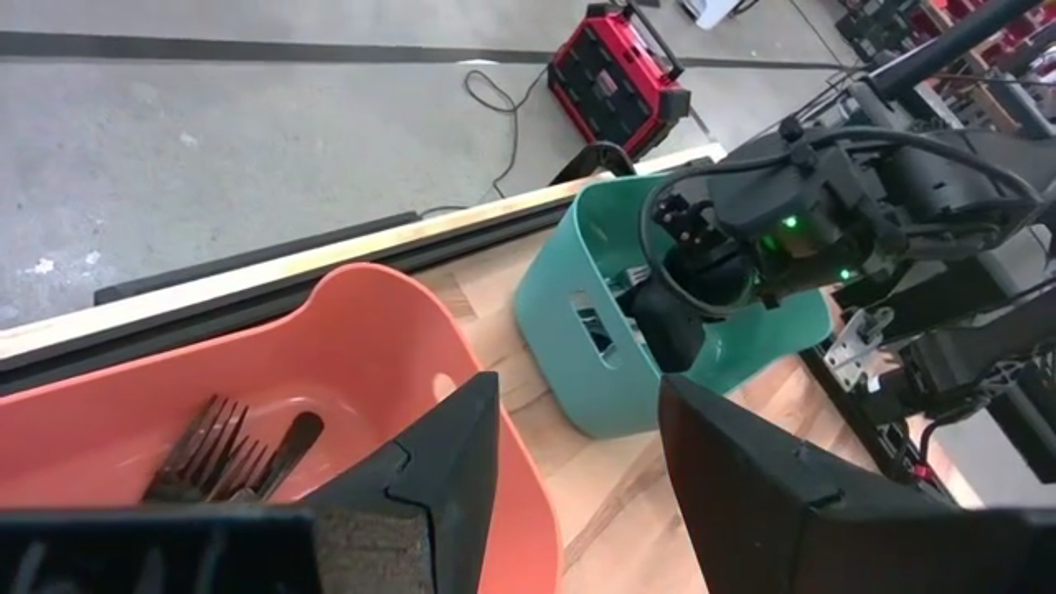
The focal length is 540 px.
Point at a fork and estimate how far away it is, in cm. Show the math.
Position in the image: (207, 469)
Edge pixels: (177, 441), (241, 488)
Size in pixels = √((241 − 177)² + (488 − 441)²) = 79 px
Real size ≈ 4.0 cm
Depth = focal length × real size / size in pixels = 540 × 4.0 / 79 = 27.3 cm
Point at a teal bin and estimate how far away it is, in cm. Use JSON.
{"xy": [603, 377], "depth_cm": 37.1}
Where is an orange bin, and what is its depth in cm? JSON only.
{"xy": [365, 355], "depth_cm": 30.2}
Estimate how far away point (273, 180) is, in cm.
136.0
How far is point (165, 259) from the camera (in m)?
1.130
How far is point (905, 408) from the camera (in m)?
0.621
